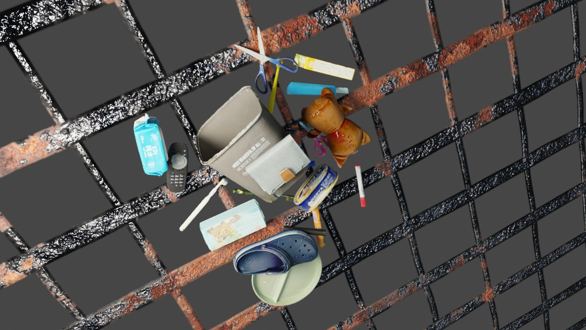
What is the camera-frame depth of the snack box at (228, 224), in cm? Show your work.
Opposite edges: (203, 238), (262, 211)
Physical span parallel to the image plane: about 18.2 cm
Span in the image = sqrt((262 - 203)^2 + (238 - 211)^2) = 65 px
Focal length: about 420 px
Depth = focal length * physical span / span in the image = 420 * 18.2 / 65 = 117.6 cm
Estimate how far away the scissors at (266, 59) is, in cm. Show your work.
Opposite edges: (234, 44), (267, 91)
Physical span parallel to the image plane: about 14.6 cm
Span in the image = sqrt((267 - 234)^2 + (91 - 44)^2) = 57 px
Depth = focal length * physical span / span in the image = 420 * 14.6 / 57 = 107.6 cm
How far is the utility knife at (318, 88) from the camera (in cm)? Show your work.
Opposite edges: (286, 88), (348, 91)
Physical span parallel to the image plane: about 17.0 cm
Span in the image = sqrt((348 - 286)^2 + (91 - 88)^2) = 62 px
Depth = focal length * physical span / span in the image = 420 * 17.0 / 62 = 115.2 cm
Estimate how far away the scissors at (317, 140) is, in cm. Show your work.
Opposite edges: (300, 120), (322, 157)
Physical span parallel to the image plane: about 12.1 cm
Span in the image = sqrt((322 - 300)^2 + (157 - 120)^2) = 43 px
Depth = focal length * physical span / span in the image = 420 * 12.1 / 43 = 118.2 cm
